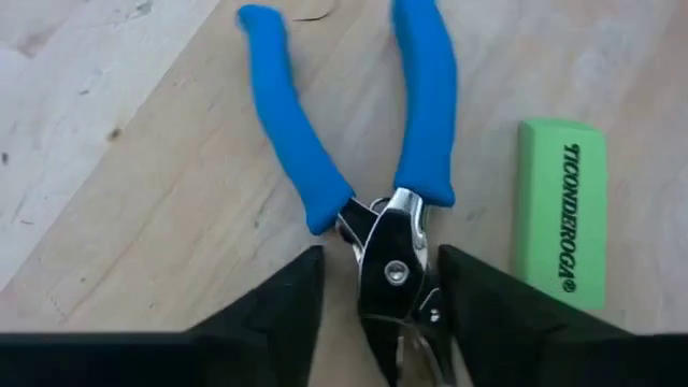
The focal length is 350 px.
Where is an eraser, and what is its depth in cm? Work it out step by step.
Location: (560, 267)
Endpoints: (518, 212), (607, 214)
Size in pixels = √((607 − 518)² + (214 − 212)²) = 89 px
Physical size ≈ 2.2 cm
Distance from the camera = focal length × physical size ÷ size in pixels = 350 × 2.2 ÷ 89 = 8.7 cm
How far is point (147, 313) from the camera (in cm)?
10.3
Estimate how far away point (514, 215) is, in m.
0.098
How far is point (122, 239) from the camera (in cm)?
10.5
